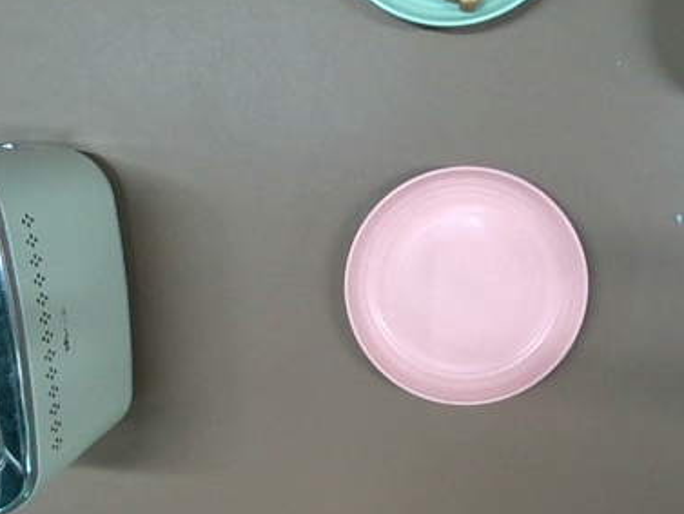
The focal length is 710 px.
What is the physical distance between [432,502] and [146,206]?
36.7 centimetres

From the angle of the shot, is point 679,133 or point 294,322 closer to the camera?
point 679,133

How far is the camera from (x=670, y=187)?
0.56m

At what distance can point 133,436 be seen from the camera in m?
0.66

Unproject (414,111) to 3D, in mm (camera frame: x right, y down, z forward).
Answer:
(60, -117, 580)

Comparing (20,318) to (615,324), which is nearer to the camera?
(20,318)

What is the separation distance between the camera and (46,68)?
2.028 feet

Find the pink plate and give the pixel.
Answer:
[467, 286]

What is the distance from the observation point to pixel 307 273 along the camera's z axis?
613mm

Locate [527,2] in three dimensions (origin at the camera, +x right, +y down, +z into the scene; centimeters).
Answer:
(14.4, -19.7, 55.3)

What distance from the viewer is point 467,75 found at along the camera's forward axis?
0.57 m

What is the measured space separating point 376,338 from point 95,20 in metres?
0.35

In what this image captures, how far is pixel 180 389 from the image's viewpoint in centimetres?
64.7

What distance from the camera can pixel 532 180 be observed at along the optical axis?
574 millimetres

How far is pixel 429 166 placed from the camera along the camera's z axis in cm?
58.5

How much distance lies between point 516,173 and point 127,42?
0.33m

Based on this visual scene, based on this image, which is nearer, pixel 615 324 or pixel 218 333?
pixel 615 324

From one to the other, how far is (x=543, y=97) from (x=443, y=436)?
0.30 m
